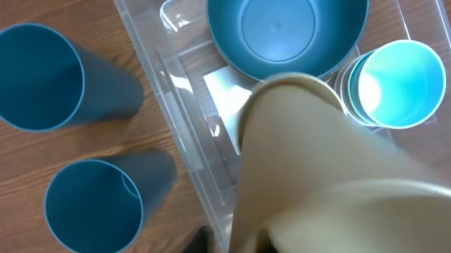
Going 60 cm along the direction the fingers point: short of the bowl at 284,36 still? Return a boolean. False
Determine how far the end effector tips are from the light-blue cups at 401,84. Roughly 26.7 cm.
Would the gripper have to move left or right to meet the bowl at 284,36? Right.
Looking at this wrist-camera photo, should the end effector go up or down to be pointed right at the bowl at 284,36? Up.
